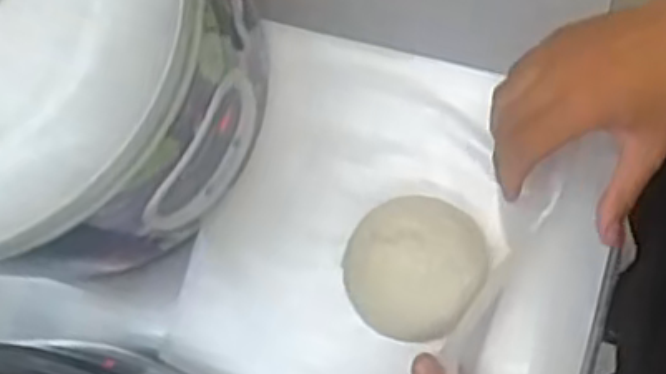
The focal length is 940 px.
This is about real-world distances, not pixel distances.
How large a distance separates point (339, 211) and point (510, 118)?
142mm

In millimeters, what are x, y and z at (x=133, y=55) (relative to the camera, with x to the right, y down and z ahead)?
(-93, -62, 458)

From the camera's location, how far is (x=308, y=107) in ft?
2.110

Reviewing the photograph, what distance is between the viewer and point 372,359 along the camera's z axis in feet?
2.091

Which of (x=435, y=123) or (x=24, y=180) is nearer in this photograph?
(x=24, y=180)

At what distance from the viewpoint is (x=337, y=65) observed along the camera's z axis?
2.115 feet

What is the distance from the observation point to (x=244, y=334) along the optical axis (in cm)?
64.5

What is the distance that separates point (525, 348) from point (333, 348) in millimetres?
129

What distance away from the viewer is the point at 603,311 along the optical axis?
0.595m

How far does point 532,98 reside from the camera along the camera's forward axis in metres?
0.566

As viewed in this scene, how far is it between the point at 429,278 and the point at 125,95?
229 mm

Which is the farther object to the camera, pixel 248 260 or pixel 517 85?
pixel 248 260

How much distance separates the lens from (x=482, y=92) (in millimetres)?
635

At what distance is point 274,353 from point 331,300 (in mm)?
50

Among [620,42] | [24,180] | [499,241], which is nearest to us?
[24,180]

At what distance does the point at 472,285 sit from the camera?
59.8 cm

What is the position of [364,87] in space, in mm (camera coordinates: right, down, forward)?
(21, -68, 645)

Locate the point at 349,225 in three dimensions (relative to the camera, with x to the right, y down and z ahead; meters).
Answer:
(0.012, 0.026, 0.650)

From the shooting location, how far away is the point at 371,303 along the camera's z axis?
2.009ft

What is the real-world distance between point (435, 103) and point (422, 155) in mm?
37

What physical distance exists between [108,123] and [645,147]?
305 millimetres

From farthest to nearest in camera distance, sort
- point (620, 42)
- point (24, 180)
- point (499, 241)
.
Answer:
point (499, 241), point (620, 42), point (24, 180)

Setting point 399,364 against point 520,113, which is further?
point 399,364
